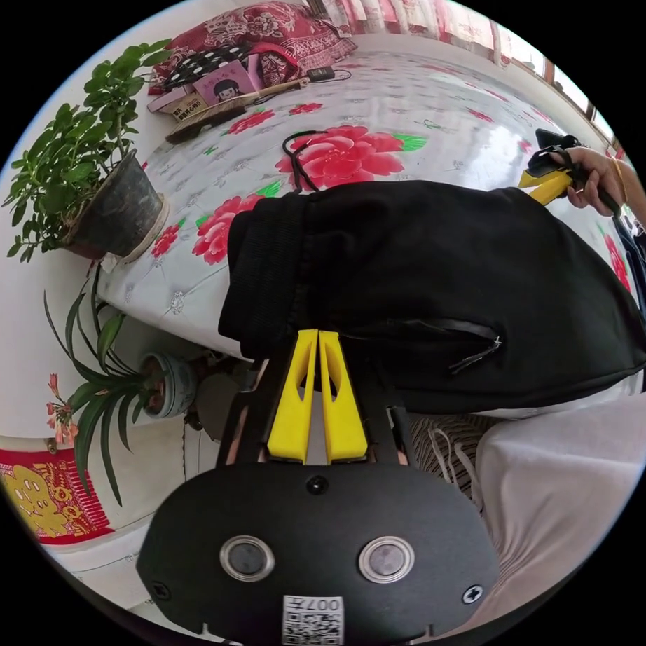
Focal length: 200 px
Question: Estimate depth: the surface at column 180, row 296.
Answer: 261 millimetres

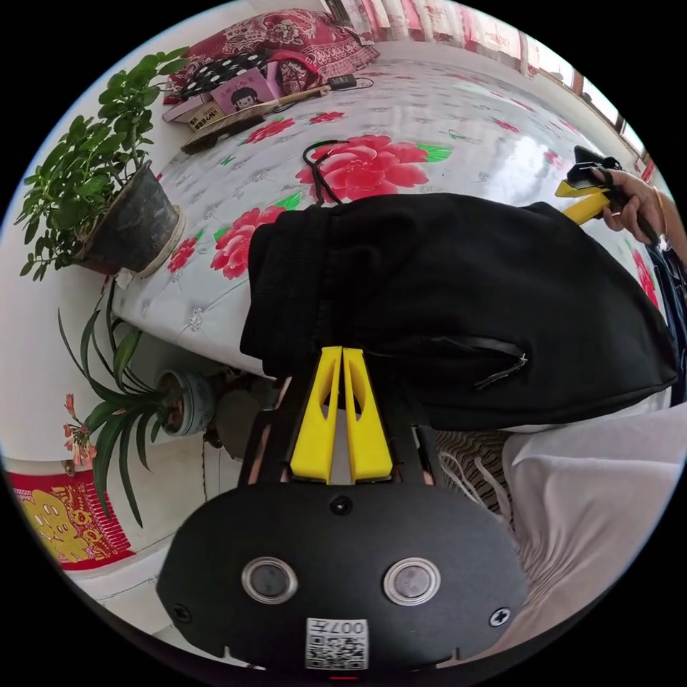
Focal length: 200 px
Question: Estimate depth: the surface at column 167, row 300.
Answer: 280 millimetres

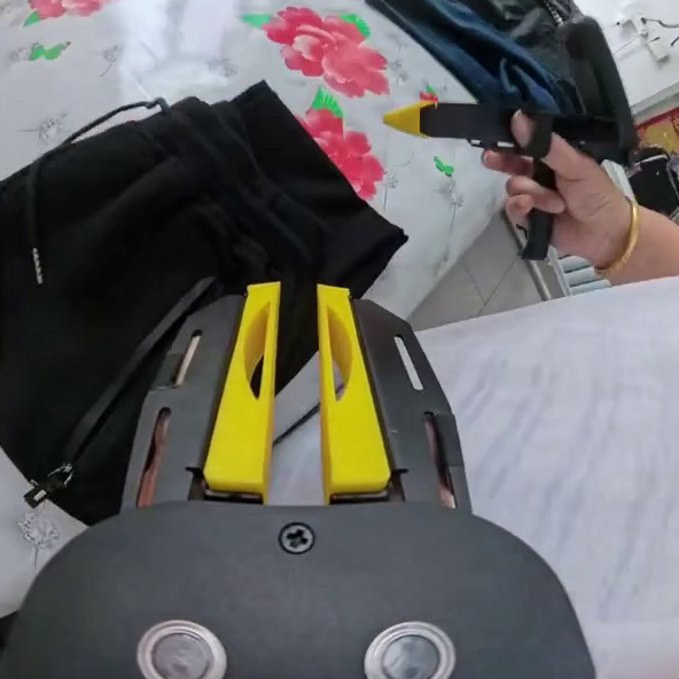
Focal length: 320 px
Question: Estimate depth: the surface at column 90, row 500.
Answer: 178 millimetres

